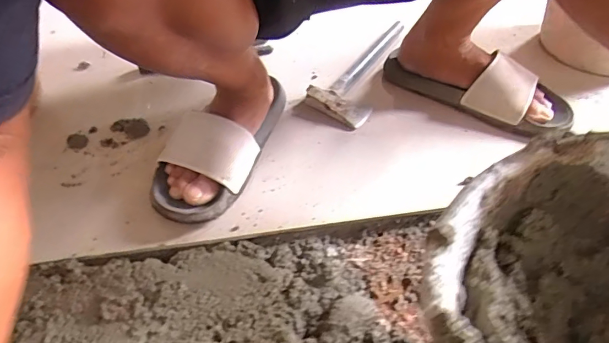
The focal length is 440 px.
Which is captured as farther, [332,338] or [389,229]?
[389,229]

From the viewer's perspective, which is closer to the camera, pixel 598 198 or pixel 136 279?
pixel 598 198

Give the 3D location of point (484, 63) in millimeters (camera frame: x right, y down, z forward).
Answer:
(246, -147, 600)

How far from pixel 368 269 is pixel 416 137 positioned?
20.6cm

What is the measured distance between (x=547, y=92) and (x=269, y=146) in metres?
0.401

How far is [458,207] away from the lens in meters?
0.318

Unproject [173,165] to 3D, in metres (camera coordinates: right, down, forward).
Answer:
(-0.158, -0.008, 0.534)

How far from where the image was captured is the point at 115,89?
0.707 metres

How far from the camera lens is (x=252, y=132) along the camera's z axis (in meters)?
0.554

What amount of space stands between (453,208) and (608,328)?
152 mm

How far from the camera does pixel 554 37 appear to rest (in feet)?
2.346

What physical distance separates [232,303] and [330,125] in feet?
0.936

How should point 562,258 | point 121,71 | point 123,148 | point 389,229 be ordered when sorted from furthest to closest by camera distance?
point 121,71
point 123,148
point 389,229
point 562,258

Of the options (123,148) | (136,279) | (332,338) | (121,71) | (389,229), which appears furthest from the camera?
(121,71)

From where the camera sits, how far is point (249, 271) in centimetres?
46.6

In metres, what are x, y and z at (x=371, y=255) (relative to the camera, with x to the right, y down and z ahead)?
(0.077, 0.095, 0.500)

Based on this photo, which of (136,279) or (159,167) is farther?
(159,167)

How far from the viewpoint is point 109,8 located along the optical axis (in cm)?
26.6

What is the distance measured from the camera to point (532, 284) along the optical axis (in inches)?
13.53

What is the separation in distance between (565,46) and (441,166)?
33.3 cm

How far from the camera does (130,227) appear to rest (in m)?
0.501

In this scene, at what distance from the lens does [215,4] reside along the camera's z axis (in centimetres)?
33.3

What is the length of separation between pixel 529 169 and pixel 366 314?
0.204 meters
